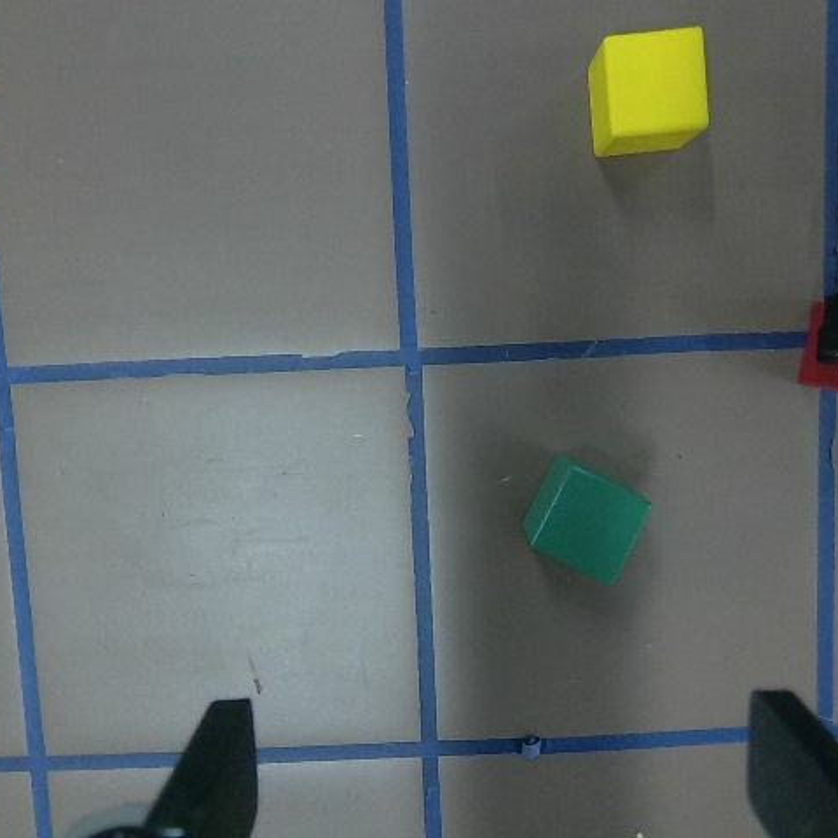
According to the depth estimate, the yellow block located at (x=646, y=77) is 16.4 inches from the camera.
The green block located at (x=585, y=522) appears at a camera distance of 17.5 inches.
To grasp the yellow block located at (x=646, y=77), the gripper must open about 2.4 inches.
